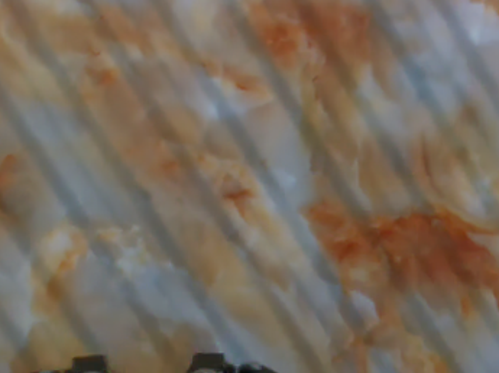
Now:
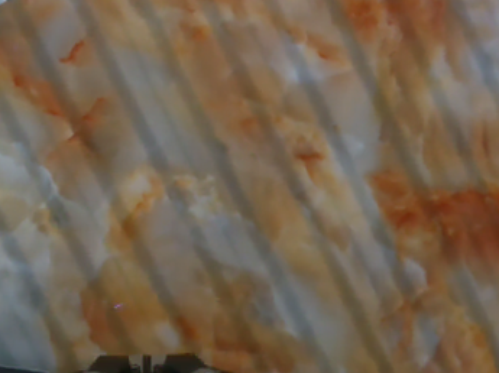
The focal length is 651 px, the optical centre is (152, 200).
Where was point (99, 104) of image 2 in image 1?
[7, 162]
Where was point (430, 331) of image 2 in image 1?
[387, 366]
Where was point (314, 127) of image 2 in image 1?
[241, 164]
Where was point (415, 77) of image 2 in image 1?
[343, 99]
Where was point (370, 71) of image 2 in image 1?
[295, 98]
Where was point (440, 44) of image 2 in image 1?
[366, 62]
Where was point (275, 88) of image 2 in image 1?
[195, 127]
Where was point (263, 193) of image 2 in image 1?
[194, 238]
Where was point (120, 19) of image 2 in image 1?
[21, 70]
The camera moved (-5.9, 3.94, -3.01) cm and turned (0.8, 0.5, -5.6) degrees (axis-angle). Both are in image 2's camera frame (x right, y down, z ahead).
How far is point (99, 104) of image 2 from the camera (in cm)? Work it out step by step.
Match in image 1: (7, 162)
Lens distortion: small
With the camera's turn undone = (7, 162) rotated by (-0.8, -0.5, 5.6) degrees = (5, 157)
Shift in x = 5 - 99 = -94 px
Pixels from centre = 5 - 152 = -147 px
Depth = (focal length · move right - pixels from centre · move ahead) / shift = (651 · (-5.9) - (-147) · (-3.01)) / (-94) = (-3840.9 - 442.47) / (-94) = -4283.37 / (-94) = 45.6 cm
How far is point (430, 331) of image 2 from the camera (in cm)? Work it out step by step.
Match in image 1: (387, 366)
Lens distortion: small
With the camera's turn undone = (387, 366) rotated by (-0.8, -0.5, 5.6) degrees = (364, 397)
Shift in x = 364 - 430 = -66 px
Pixels from centre = 364 - 152 = 212 px
Depth = (focal length · move right - pixels from centre · move ahead) / shift = (651 · (-5.9) - 212 · (-3.01)) / (-66) = (-3840.9 - (-638.12)) / (-66) = -3202.78 / (-66) = 48.5 cm
